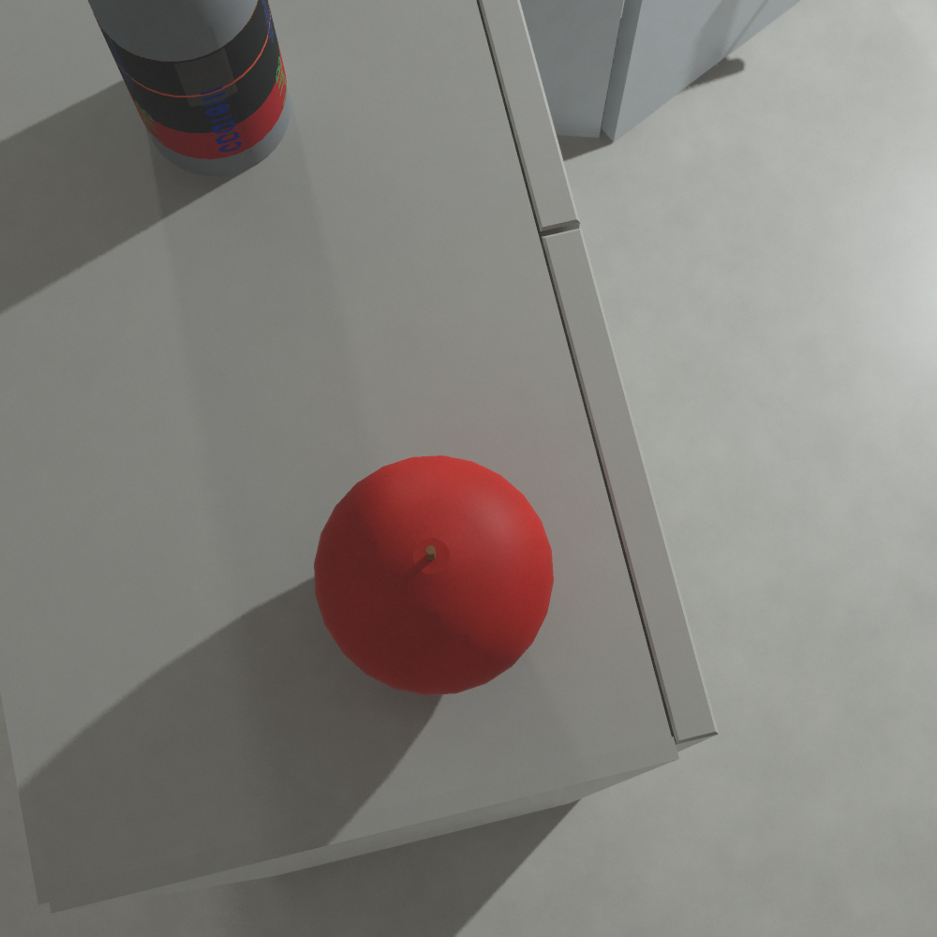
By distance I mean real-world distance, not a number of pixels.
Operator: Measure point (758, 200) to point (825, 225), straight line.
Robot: My estimate is 5.2 cm.
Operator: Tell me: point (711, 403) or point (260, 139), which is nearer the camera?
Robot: That's point (260, 139).
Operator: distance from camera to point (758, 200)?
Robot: It's 121.8 cm away.
